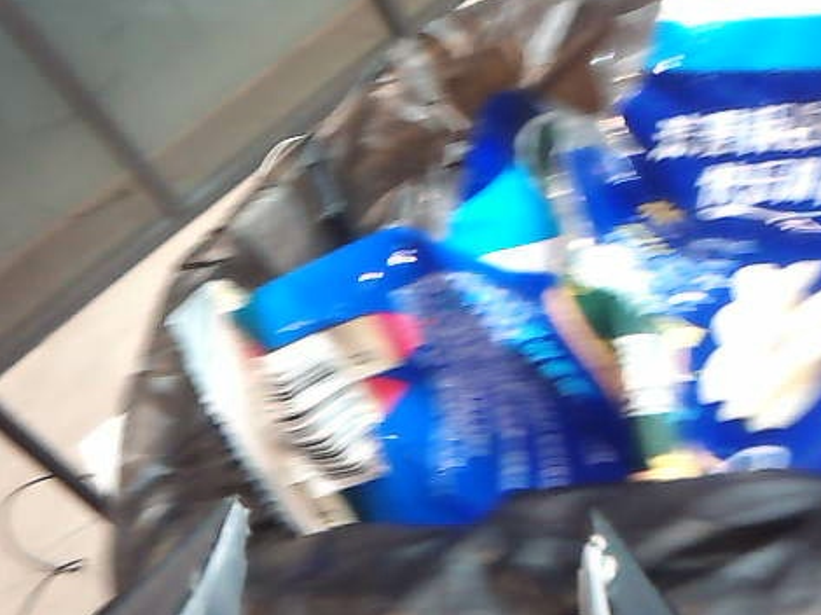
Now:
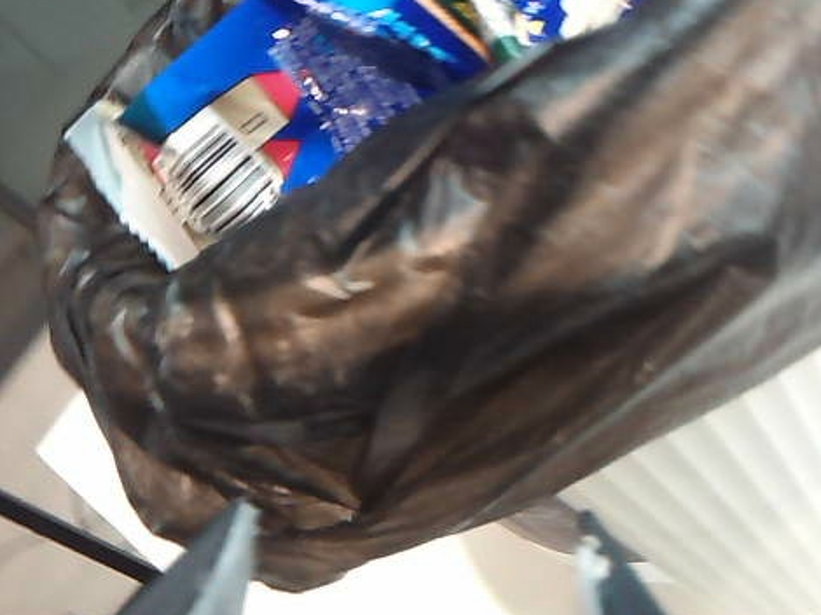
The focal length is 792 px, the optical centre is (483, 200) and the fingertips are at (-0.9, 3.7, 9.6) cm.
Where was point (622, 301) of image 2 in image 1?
out of view
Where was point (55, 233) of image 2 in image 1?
[136, 428]
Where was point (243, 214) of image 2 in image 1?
[333, 438]
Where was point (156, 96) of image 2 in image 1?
[269, 307]
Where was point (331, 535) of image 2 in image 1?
out of view
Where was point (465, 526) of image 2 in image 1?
out of view
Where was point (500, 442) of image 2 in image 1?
out of view
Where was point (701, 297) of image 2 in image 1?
out of view
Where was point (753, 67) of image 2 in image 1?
out of view
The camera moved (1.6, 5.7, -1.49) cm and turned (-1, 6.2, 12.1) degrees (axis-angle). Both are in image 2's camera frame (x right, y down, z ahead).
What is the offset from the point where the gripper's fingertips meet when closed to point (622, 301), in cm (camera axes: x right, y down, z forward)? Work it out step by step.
Same point in image 1: out of view, so can't triangulate
Depth ≈ 10.9 cm
Right of the camera = (x - centre x) × depth / focal length = (622 - 483) × 10.9 / 792 = 1.9 cm
Down from the camera = (y - centre y) × depth / focal length = (301 - 200) × 10.9 / 792 = 1.4 cm
Offset = (right, down, depth) - fingertips = (1.9, 1.4, 10.9) - (-0.9, 3.7, 9.6) = (2.8, -2.3, 1.3) cm
Between the fingers? no
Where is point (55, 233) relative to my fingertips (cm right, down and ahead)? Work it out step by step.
Same point in image 1: (136, 428)
Lens distortion: small
With the camera's turn undone = (136, 428) rotated by (1, -6.2, -12.1) degrees = (90, 505)
Shift in y = 505 - 233 = 272 px
Pixels from centre = 505 - 200 = 305 px
Depth = (focal length × move down - pixels from centre × move ahead) / shift = (792 × 5.7 - 305 × (-1.49)) / 272 = (4514.4 - (-454.45)) / 272 = 4968.85 / 272 = 18.3 cm
Right of the camera = (x - centre x) × depth / focal length = (55 - 483) × 18.3 / 792 = -9.9 cm
Down from the camera = (y - centre y) × depth / focal length = (233 - 200) × 18.3 / 792 = 0.8 cm
Offset = (right, down, depth) - fingertips = (-9.9, 0.8, 18.3) - (-0.9, 3.7, 9.6) = (-9.0, -2.9, 8.7) cm
Between the fingers? no
